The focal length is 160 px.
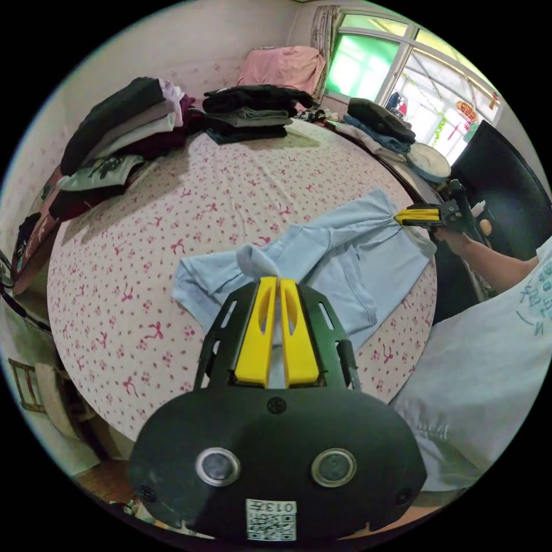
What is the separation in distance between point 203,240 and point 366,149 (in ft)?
2.63

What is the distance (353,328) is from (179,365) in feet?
0.77

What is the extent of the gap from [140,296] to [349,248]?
1.103ft

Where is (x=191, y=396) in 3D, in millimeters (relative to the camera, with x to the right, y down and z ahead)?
(-32, 43, 46)

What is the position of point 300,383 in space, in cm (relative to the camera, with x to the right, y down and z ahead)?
(1.0, 4.3, 6.0)

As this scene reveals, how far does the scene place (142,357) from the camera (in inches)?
6.07

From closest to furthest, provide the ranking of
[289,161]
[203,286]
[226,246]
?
[203,286], [226,246], [289,161]

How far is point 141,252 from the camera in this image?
0.683 feet

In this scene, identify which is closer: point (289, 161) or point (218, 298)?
point (218, 298)

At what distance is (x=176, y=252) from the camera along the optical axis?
0.717ft

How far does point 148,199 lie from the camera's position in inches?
9.94

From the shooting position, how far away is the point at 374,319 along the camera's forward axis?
207mm

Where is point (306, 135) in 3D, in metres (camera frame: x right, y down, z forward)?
(0.115, -0.567, 0.478)

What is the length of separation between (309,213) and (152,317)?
0.31 m

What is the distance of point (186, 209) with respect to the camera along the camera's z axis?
25.3 centimetres

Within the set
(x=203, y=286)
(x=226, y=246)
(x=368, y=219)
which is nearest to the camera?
(x=203, y=286)

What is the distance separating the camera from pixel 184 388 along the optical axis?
15.2 centimetres

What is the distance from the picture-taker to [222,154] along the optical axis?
341 mm

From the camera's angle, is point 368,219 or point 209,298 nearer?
point 209,298

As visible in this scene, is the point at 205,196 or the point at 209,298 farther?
the point at 205,196

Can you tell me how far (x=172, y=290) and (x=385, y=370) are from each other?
34.0 centimetres

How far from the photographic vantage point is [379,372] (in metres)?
0.20

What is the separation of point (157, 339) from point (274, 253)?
7.99 inches
